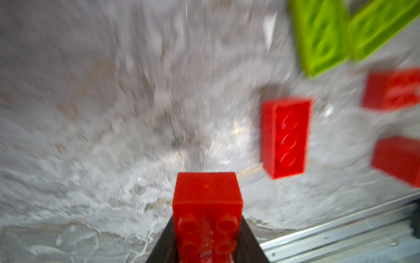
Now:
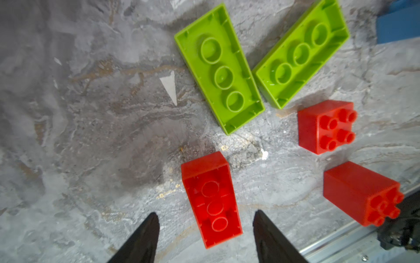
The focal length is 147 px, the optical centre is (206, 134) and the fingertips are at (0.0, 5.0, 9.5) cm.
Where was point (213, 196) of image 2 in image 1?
[291, 130]
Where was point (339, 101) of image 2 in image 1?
[409, 67]
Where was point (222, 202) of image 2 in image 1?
[295, 138]
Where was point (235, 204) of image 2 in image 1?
[305, 143]
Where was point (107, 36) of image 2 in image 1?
out of view
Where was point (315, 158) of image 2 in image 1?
[372, 124]
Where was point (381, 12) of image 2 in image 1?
out of view
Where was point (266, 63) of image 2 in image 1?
[356, 17]
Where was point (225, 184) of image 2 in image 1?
[302, 121]
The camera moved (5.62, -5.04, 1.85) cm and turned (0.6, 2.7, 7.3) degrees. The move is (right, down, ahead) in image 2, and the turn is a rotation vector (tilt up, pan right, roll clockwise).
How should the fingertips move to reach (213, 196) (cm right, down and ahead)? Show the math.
In image 1: (291, 130)
Lens distortion: small
With the camera's turn undone = (291, 130) rotated by (-0.6, -2.7, -7.3) degrees = (281, 122)
Shift in y = 122 - 196 = -74 px
Pixels from centre = 122 - 134 = -12 px
Depth = (focal length × move down - pixels from centre × move ahead) / shift = (147 × (-5.04) - (-12) × 1.85) / (-74) = (-740.88 - (-22.2)) / (-74) = -718.68 / (-74) = 9.7 cm
Right of the camera ≈ 0.5 cm
Down from the camera ≈ 3.8 cm
From the fingertips = (right, down, depth) - fingertips = (0.5, 3.8, 9.7) - (0.0, 5.0, 9.5) = (0.5, -1.2, 0.2) cm
Is that point where the fingertips would close? maybe
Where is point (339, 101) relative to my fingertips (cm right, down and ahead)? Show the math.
In image 1: (409, 67)
Lens distortion: small
With the camera's turn undone = (409, 67) rotated by (-0.6, -2.7, -7.3) degrees = (380, 50)
Shift in y = 50 - 101 = -51 px
Pixels from centre = 50 - 134 = -84 px
Depth = (focal length × move down - pixels from centre × move ahead) / shift = (147 × (-5.04) - (-84) × 1.85) / (-51) = (-740.88 - (-155.4)) / (-51) = -585.48 / (-51) = 11.5 cm
Right of the camera ≈ 10.5 cm
Down from the camera ≈ -2.4 cm
From the fingertips = (right, down, depth) - fingertips = (10.5, -2.4, 11.5) - (0.0, 5.0, 9.5) = (10.5, -7.4, 2.0) cm
Is that point where the fingertips would close? no
